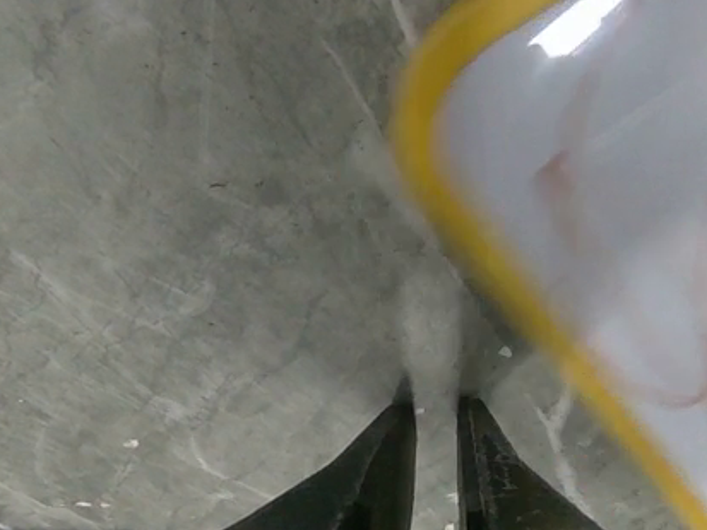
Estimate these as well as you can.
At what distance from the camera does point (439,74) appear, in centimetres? 10.3 centimetres
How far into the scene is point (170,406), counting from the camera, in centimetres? 14.9 centimetres
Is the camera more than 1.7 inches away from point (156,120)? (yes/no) yes
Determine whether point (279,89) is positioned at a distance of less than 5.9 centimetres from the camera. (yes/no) no
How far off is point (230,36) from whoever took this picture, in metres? 0.101 metres
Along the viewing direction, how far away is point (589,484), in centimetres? 16.2 centimetres
